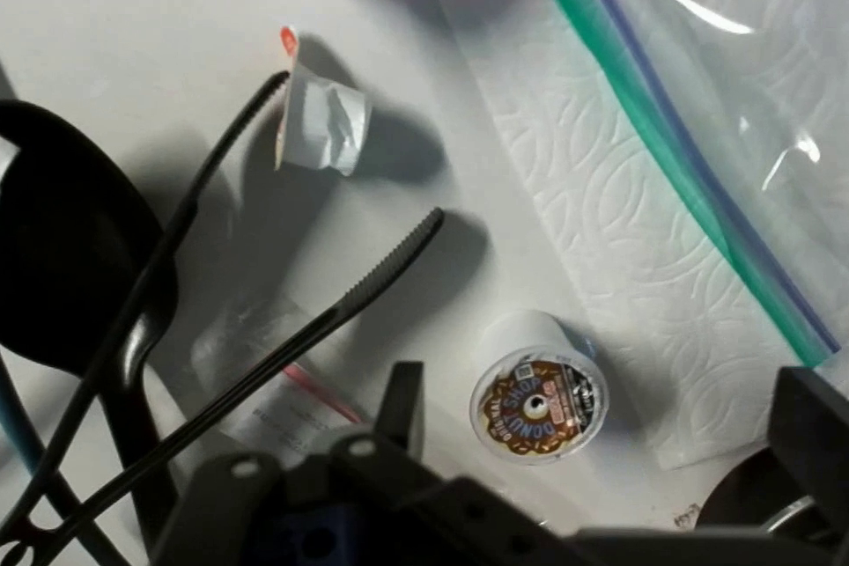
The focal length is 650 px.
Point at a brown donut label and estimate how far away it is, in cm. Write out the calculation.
Pixel: (538, 401)
Edges: (509, 450), (566, 364)
Size in the image = sqrt((566 - 509)^2 + (450 - 364)^2) = 103 px
True size: about 3.9 cm
Depth = focal length * true size / size in the image = 650 * 3.9 / 103 = 24.6 cm
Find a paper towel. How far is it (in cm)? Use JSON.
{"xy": [687, 337], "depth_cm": 27.0}
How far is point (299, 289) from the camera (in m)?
0.254
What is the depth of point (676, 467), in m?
0.299
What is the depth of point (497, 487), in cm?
30.0
